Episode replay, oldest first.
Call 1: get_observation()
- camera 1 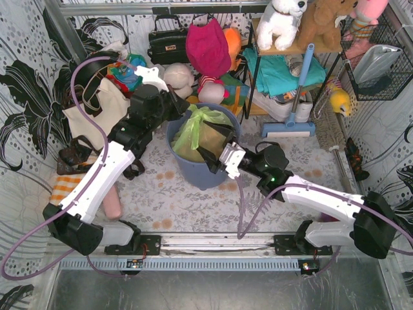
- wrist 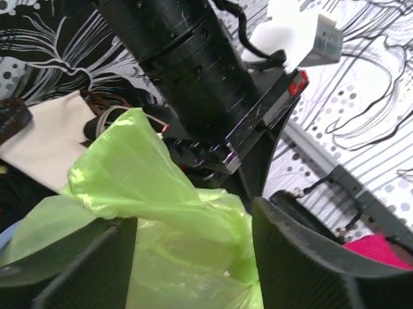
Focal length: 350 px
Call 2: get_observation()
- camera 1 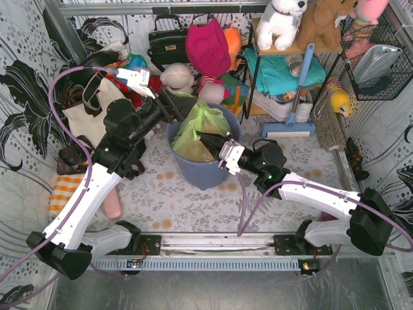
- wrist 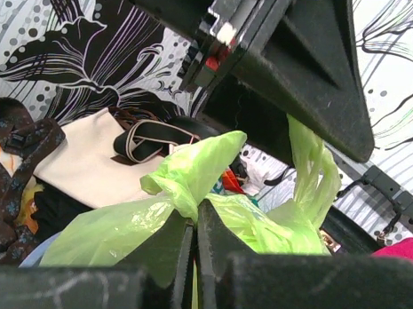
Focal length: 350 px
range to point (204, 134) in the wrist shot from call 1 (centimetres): 24
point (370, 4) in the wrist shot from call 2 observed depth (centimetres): 73
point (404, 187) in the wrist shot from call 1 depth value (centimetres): 60
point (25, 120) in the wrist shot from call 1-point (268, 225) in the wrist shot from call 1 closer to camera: point (268, 225) in the wrist shot from call 1
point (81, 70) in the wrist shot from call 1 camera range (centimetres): 70
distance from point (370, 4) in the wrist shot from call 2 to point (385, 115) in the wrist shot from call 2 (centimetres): 25
